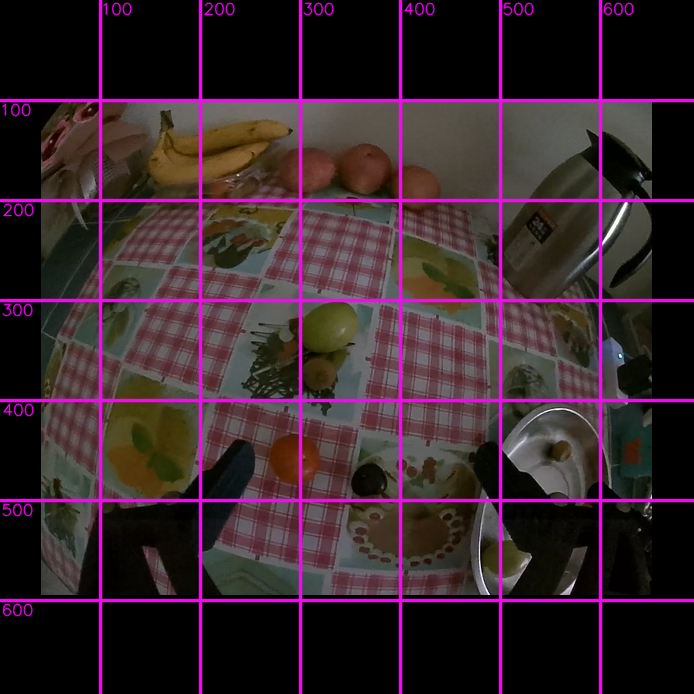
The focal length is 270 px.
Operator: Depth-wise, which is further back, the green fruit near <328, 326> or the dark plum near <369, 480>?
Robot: green fruit
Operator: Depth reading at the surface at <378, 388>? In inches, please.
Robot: 8.9
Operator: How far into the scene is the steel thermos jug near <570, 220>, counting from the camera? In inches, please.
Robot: 7.8
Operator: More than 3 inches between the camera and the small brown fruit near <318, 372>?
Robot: Yes
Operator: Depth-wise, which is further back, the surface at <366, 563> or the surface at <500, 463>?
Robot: surface at <366, 563>
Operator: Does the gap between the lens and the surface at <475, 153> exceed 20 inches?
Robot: No
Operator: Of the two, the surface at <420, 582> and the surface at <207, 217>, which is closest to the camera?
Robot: surface at <420, 582>
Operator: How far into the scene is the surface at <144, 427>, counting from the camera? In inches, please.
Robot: 7.2
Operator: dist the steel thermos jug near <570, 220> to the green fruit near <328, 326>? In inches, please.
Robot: 11.9
